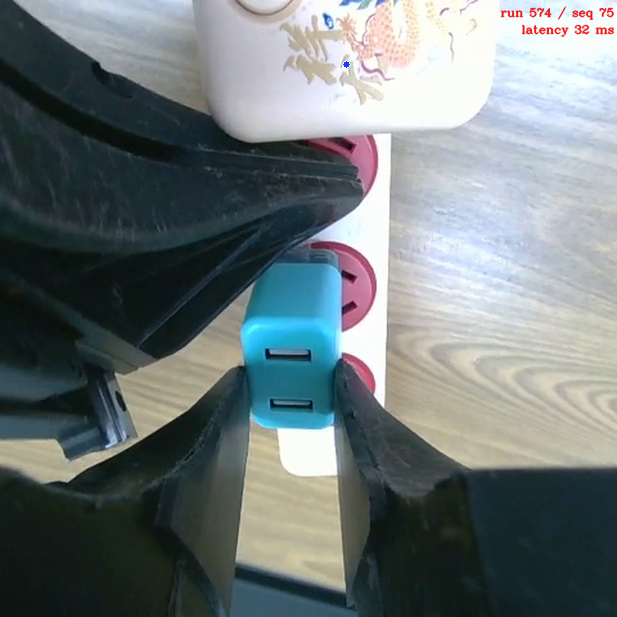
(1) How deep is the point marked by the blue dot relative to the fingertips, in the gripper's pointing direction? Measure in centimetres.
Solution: 1.5 cm
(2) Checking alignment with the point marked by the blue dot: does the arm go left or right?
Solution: right
